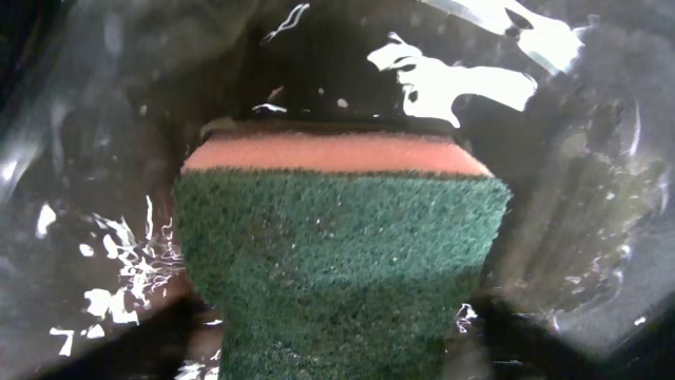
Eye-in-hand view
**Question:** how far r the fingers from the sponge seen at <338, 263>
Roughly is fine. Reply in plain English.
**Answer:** The distance from the fingertips to the sponge seen at <338, 263> is 3 cm.

